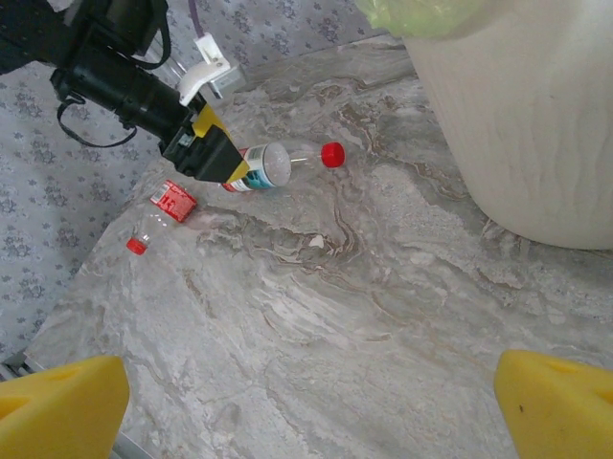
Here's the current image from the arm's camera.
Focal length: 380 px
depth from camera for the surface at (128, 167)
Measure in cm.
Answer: The surface at (128, 167) sits 85.2cm from the camera.
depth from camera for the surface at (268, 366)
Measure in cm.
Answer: The surface at (268, 366) sits 40.2cm from the camera.
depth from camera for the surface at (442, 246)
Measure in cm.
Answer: The surface at (442, 246) sits 37.7cm from the camera.
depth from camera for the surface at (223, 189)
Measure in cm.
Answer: The surface at (223, 189) sits 62.6cm from the camera.
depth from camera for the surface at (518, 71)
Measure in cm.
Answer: The surface at (518, 71) sits 18.6cm from the camera.
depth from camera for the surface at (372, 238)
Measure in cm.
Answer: The surface at (372, 238) sits 42.5cm from the camera.
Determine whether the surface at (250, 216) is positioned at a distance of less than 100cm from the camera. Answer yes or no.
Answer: yes
